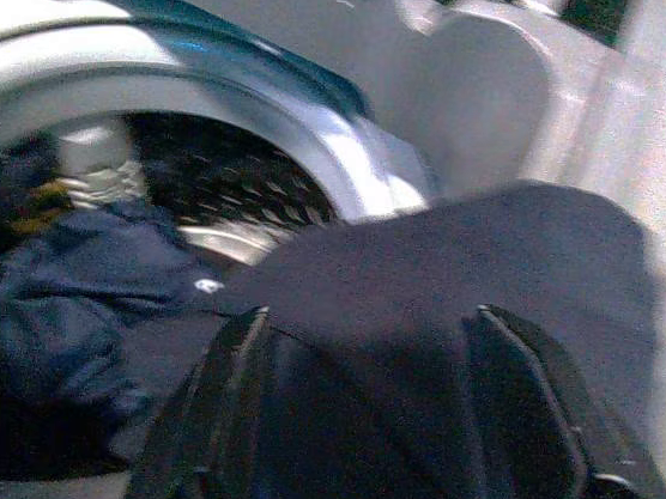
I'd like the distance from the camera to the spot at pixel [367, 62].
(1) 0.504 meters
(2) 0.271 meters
(2)
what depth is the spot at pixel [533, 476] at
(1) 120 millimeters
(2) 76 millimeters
(2)
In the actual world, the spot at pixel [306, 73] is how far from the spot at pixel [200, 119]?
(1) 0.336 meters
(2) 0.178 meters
(2)
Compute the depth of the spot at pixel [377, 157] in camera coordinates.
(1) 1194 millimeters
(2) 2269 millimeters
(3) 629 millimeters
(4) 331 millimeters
(4)
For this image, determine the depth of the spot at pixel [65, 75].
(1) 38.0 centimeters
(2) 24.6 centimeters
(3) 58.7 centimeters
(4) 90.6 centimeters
(1)
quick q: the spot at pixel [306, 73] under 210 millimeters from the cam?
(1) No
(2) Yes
(1)
